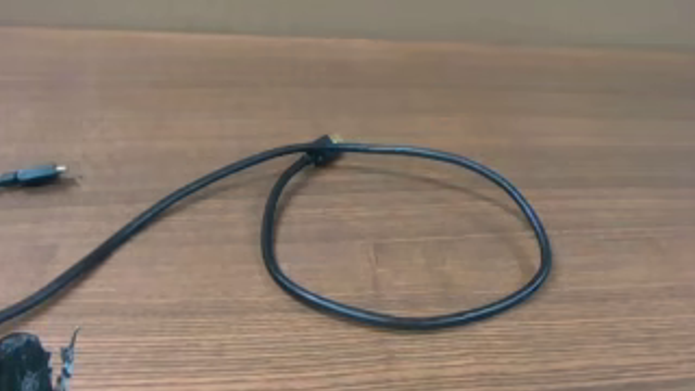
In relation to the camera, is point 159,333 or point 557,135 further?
point 557,135

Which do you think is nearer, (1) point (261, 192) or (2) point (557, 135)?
(1) point (261, 192)

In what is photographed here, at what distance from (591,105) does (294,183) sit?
10.29 inches

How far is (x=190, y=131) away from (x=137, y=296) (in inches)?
6.11

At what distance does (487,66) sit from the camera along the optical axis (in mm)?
595

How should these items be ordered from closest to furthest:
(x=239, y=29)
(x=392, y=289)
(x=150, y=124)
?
(x=392, y=289) < (x=150, y=124) < (x=239, y=29)

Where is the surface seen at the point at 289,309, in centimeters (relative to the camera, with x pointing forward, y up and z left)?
(34.8, -5.4, 2.7)

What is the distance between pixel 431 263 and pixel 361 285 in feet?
0.14

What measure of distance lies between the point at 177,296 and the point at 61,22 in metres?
0.35

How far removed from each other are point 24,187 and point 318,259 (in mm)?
175

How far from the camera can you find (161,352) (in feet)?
1.06

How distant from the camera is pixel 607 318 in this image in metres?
0.36

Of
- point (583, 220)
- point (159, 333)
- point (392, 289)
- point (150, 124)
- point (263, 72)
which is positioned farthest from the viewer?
point (263, 72)

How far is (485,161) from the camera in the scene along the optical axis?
0.47m

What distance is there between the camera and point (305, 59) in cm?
58.0

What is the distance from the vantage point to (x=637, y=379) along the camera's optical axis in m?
0.32

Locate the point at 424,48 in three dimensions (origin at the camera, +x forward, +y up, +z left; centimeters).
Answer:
(61.5, 13.1, -6.9)

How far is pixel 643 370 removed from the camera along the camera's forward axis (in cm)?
32.9

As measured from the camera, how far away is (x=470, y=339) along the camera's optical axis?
0.34 metres

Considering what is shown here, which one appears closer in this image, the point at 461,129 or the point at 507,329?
the point at 507,329

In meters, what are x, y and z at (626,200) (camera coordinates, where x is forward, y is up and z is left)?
(0.441, -0.003, -0.179)

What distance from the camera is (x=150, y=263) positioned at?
0.37 meters

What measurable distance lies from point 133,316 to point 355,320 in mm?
102
